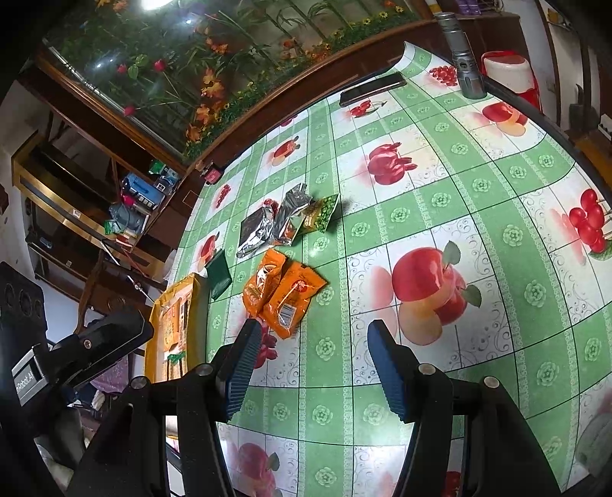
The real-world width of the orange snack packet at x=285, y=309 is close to four centimetres.
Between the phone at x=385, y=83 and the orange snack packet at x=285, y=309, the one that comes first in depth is the orange snack packet.
